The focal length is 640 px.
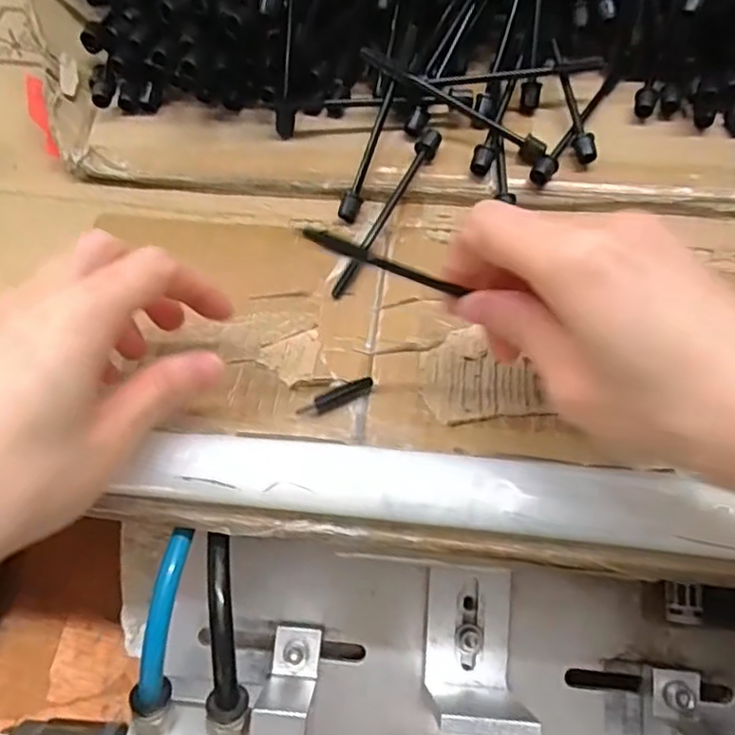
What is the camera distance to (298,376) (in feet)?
0.871

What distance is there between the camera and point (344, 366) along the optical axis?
26.9 centimetres

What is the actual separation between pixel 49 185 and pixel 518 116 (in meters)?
0.244

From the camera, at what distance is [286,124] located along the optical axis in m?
0.320

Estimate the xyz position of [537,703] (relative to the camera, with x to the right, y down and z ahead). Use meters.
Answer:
(0.076, 0.151, 0.286)

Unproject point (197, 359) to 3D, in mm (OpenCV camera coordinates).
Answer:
(-61, -3, 230)

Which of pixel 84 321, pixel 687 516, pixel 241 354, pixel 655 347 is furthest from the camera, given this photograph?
pixel 241 354

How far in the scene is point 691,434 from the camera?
163 millimetres

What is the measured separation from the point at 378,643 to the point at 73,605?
175 mm

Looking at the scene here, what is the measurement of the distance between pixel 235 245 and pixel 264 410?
0.305 feet

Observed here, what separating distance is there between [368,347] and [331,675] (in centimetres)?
15.1

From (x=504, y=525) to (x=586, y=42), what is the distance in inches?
10.70

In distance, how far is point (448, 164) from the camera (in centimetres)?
31.8

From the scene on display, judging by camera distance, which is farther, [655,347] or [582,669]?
[582,669]

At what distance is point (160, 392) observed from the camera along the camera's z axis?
8.58 inches

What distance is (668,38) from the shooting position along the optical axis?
12.60 inches

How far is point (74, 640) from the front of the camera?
340 millimetres

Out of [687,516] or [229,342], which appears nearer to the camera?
[687,516]

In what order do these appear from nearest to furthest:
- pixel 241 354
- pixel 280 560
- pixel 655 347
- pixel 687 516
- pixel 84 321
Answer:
pixel 655 347 → pixel 84 321 → pixel 687 516 → pixel 241 354 → pixel 280 560

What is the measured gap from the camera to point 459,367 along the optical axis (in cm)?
26.9

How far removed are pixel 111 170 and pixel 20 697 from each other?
0.271m

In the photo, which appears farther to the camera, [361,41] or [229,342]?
[361,41]

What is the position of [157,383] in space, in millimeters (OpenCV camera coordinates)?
(-72, 5, 218)
